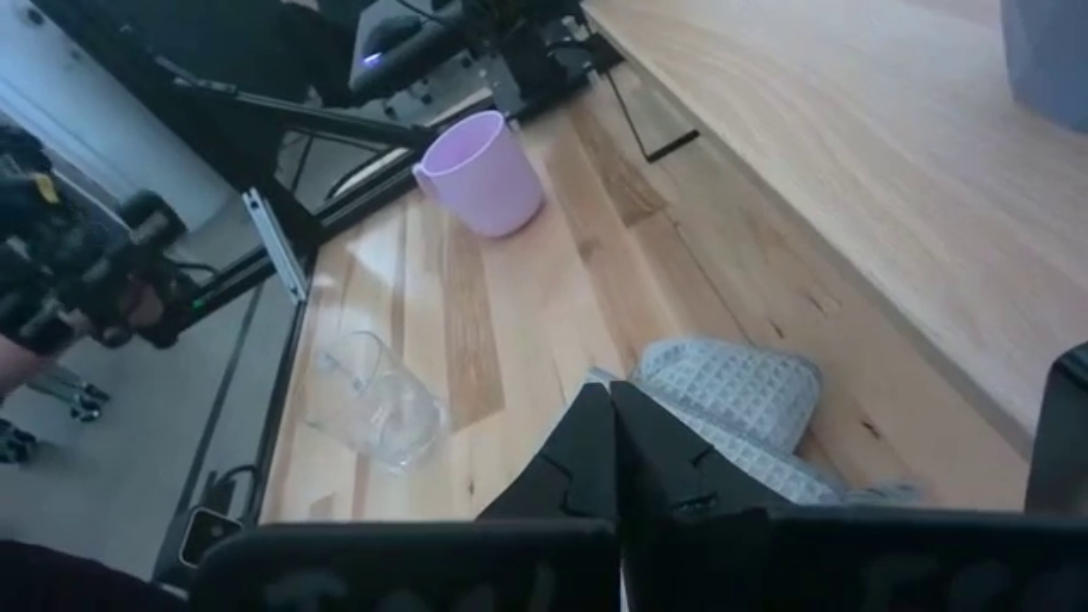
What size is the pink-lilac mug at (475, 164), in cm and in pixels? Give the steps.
True size ≈ 11.7 cm
Opposite edges: (443, 132), (530, 219)
Size in the image = √((530 - 443)² + (219 - 132)²) = 123 px
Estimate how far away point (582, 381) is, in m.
0.37
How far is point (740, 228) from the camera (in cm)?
39.3
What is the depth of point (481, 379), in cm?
42.1
